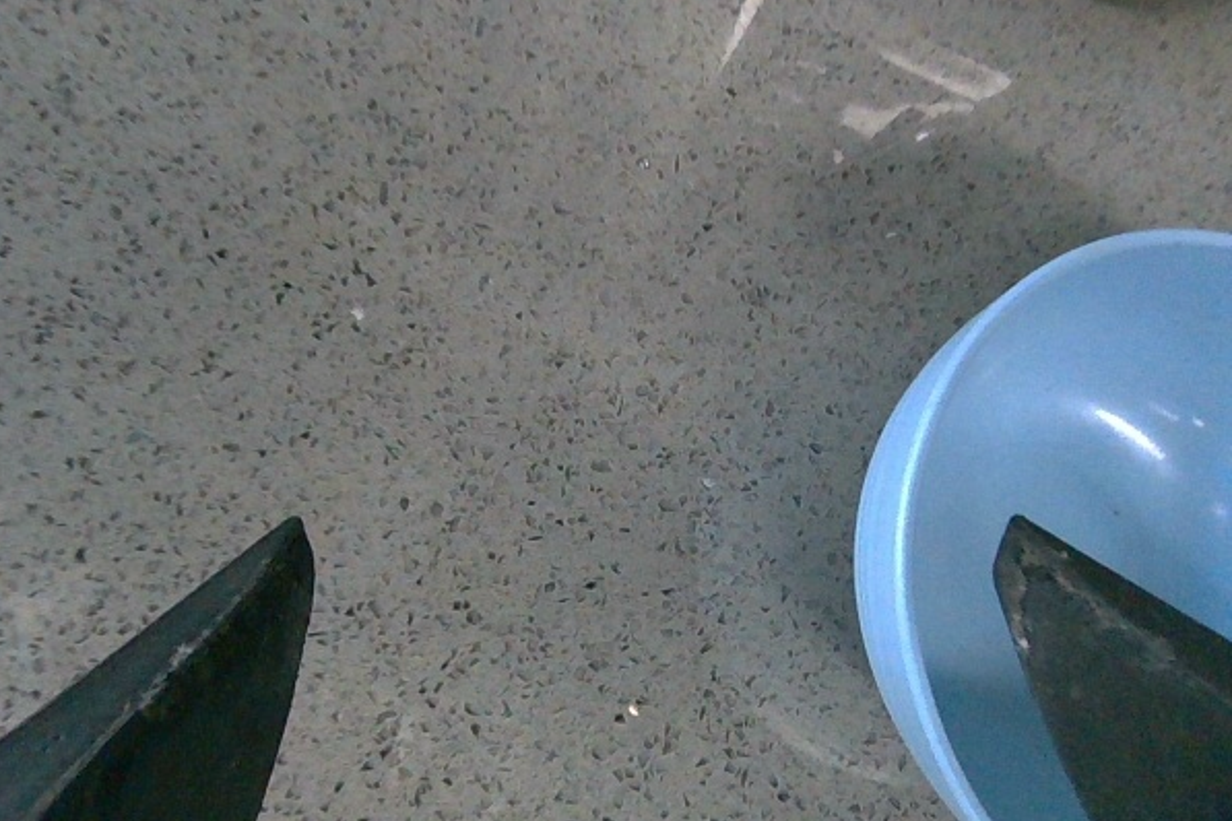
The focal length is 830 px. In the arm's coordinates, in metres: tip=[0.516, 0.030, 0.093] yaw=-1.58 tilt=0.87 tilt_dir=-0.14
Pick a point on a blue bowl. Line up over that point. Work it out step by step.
Blue bowl: at (1074, 411)
Spot straight below the gripper: (542, 595)
Offset right in the image ~ 0.127 m
Offset up in the image ~ 0.046 m
Image right, in the arm's axes = (cos(yaw), sin(yaw)) = (cos(-1.58), sin(-1.58)) = (-0.009, -1.000)
Image up, in the arm's axes = (-sin(yaw), cos(yaw)) = (1.000, -0.009)
Move = offset right * image right + offset up * image up = 0.127 * (-0.009, -1.000) + 0.046 * (1.000, -0.009) = (0.045, -0.127) m
Goal = tip + move = (0.516, 0.030) + (0.045, -0.127) = (0.561, -0.097) m
Distance to move = sqrt(0.045**2 + (-0.127)**2) = 0.135 m
Already lined up (within 0.02 m)? 0.135 >= 0.02, so no
